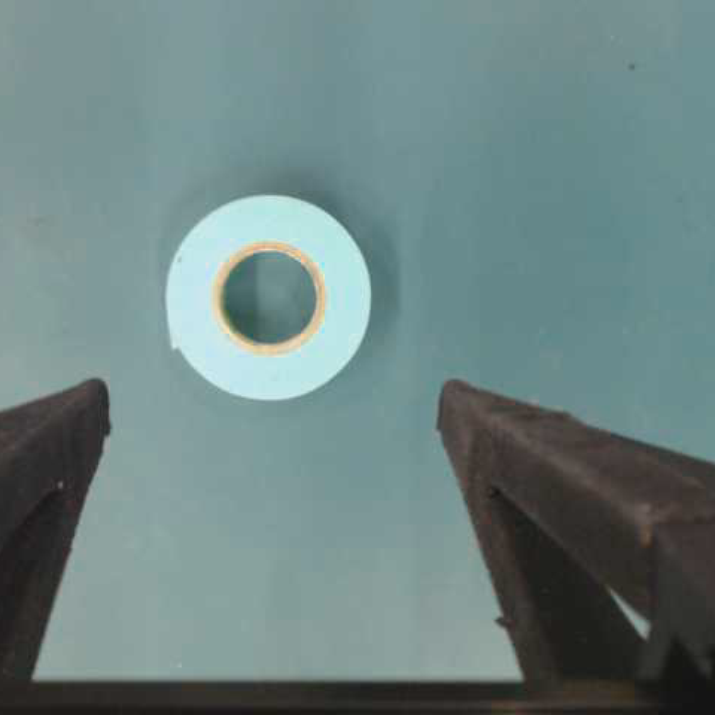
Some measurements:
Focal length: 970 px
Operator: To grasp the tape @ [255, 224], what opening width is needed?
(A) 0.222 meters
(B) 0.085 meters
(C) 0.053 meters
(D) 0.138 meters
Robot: C
